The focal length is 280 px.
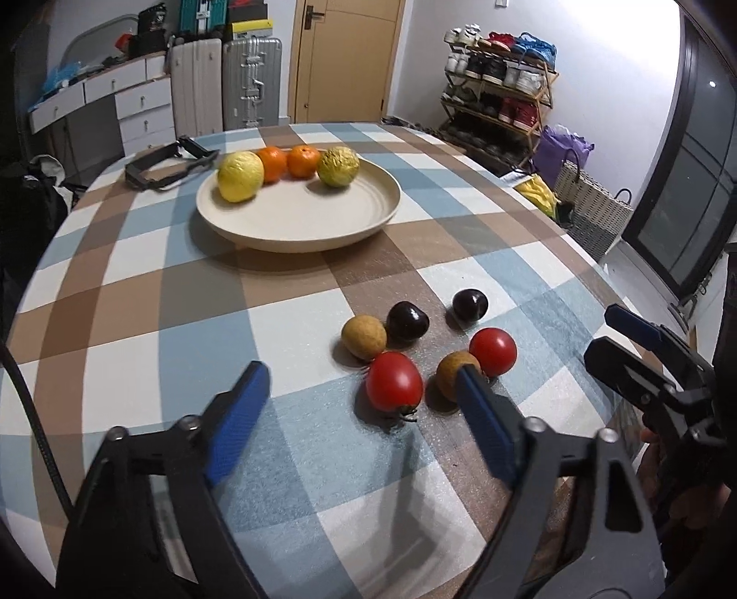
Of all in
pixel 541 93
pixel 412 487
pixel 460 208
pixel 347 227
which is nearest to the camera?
pixel 412 487

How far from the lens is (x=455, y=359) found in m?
0.140

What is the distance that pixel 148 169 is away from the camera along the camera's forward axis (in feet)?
1.048

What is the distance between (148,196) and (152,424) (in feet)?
0.928

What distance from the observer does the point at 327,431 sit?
128mm

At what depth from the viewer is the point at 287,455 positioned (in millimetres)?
116

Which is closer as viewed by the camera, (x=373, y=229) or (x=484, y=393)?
(x=484, y=393)

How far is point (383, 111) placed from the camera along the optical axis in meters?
2.260

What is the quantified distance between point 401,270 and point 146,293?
0.660 ft

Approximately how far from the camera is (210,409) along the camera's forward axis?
0.073m

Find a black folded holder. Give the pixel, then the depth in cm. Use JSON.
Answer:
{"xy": [160, 161], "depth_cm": 33.6}

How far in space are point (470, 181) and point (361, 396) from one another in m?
0.371

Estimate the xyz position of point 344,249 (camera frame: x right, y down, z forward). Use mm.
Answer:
(-13, -32, 229)

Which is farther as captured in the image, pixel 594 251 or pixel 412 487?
pixel 594 251

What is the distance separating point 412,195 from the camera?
318 millimetres

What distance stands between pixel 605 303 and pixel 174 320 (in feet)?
1.346

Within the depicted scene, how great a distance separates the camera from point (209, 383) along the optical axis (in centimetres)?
13.5

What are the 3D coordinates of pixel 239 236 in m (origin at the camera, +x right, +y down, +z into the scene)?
(-0.086, -0.037, 0.184)

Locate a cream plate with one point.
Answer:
(295,231)
